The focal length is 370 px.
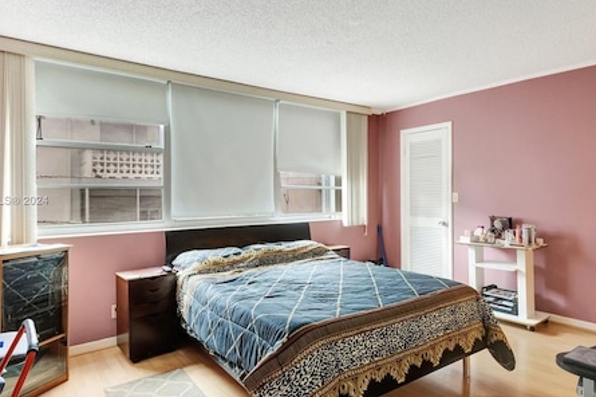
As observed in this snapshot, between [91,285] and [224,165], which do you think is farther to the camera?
[224,165]

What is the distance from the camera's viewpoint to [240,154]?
167 inches

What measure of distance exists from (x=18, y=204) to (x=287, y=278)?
7.07 ft

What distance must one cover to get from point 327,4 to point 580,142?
9.52 ft

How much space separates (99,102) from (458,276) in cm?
435

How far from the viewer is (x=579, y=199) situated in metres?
3.60

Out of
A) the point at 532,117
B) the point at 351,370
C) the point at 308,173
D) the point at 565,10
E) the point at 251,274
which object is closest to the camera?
the point at 351,370

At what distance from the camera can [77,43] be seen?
3000 mm

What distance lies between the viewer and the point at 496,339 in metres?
2.62

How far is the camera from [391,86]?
4.24m

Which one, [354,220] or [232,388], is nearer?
[232,388]

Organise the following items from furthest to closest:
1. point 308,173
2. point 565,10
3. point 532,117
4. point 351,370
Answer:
point 308,173 > point 532,117 > point 565,10 > point 351,370

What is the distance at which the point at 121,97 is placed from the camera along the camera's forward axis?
3.49 m

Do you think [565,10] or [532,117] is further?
[532,117]

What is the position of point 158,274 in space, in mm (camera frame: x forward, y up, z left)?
(3233, -650, 1193)

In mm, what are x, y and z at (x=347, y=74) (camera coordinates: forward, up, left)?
(3811, 1259, -506)

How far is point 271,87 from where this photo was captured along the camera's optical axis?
14.2ft

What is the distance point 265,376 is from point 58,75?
2957mm

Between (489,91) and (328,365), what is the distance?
12.3 ft

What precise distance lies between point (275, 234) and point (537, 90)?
3.21 m

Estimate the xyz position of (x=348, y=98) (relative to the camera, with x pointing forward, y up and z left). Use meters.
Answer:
(4.83, 1.29, -0.66)

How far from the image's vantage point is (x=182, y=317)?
3128 mm

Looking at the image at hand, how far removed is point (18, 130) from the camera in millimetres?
2929
